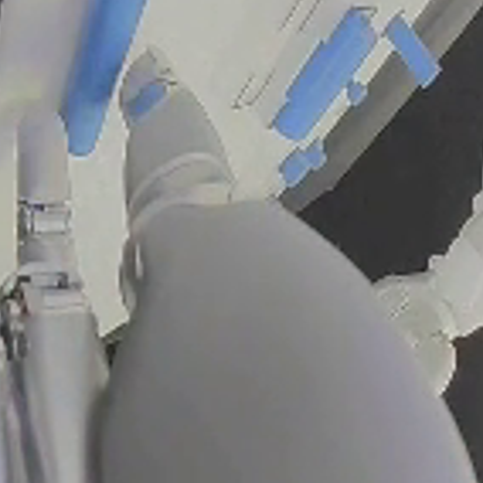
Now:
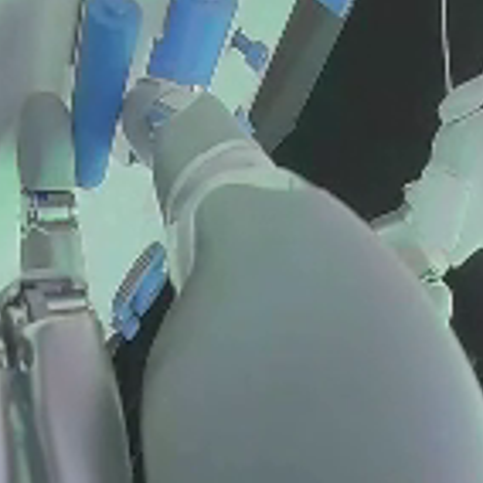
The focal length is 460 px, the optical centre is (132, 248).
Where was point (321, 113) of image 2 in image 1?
[361, 182]
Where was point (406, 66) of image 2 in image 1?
[446, 164]
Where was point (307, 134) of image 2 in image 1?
[344, 197]
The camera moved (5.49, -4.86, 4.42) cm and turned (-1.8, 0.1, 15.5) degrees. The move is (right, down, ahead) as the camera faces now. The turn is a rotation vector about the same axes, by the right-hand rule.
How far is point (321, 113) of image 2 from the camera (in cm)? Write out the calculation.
Match in image 1: (361, 182)
Lens distortion: too large to triangulate
Depth ≈ 78.1 cm
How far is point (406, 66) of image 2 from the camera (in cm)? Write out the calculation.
Match in image 1: (446, 164)
Lens distortion: too large to triangulate
Depth ≈ 65.8 cm
